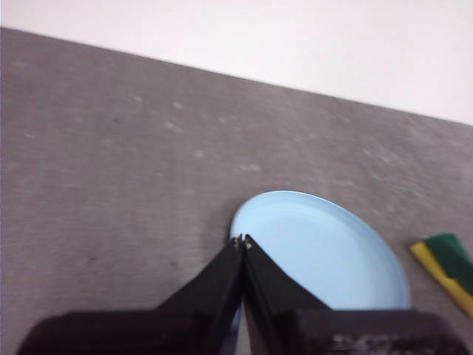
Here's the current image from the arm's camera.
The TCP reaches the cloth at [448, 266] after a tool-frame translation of 25.9 centimetres right, 18.1 centimetres down and 24.3 centimetres forward.
